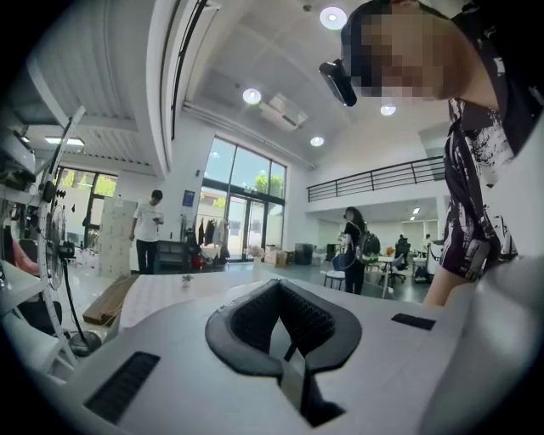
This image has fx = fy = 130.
Question: Judge whether the surface at (369, 198) lies more than 2 m away from the camera. (Y/N)
Answer: Y

Question: Distance from camera: which is greater, the surface at (385, 230) or the surface at (251, 203)?
Answer: I think the surface at (385, 230).

Question: Say the depth of the surface at (209, 261).
Answer: 3.42 m, roughly.

Question: Camera-to-surface at (229, 116) range?
Answer: Its depth is about 4.05 m.

